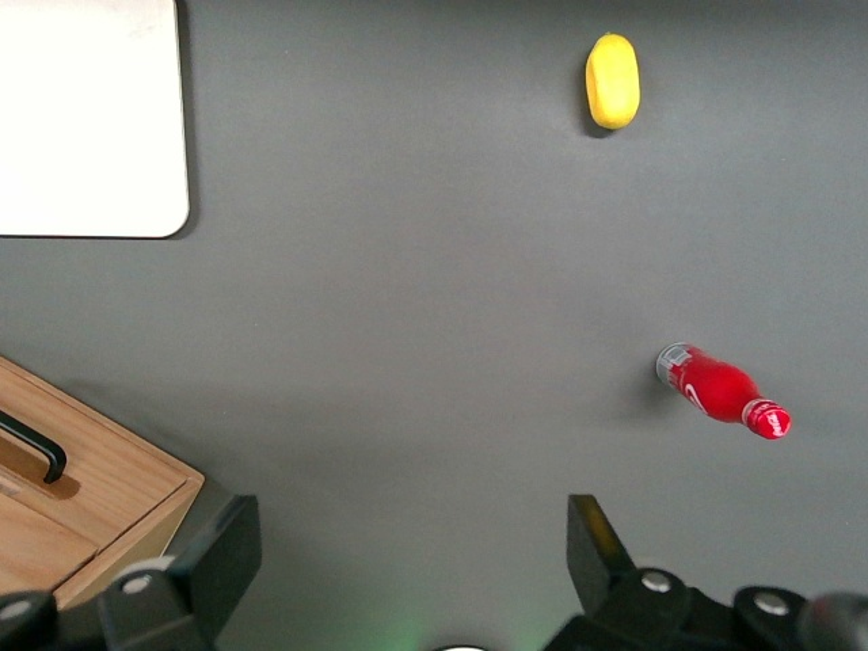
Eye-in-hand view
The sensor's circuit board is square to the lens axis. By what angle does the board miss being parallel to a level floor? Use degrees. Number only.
10

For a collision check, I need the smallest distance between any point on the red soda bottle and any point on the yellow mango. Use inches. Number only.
9

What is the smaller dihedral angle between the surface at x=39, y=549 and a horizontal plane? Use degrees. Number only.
75

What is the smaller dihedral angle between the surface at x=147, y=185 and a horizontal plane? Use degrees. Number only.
0

